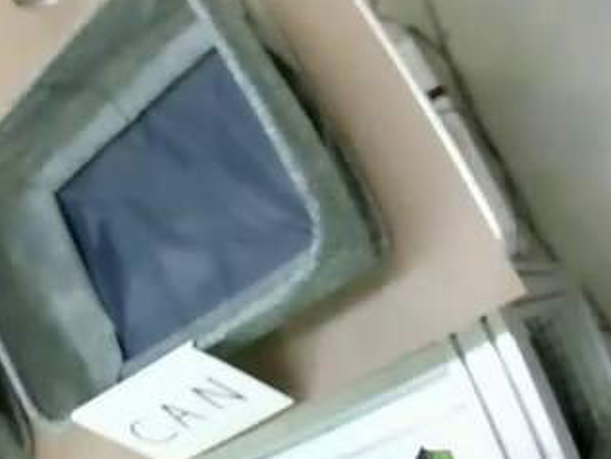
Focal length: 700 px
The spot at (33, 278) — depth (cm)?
That's 55.5 cm.
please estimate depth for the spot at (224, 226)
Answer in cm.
About 51.8 cm from the camera.
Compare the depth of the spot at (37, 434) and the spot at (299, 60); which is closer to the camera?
Going with the spot at (299, 60).
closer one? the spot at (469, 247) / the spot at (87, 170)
It looks like the spot at (469, 247) is nearer.
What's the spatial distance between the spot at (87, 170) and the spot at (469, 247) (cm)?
32.8 cm
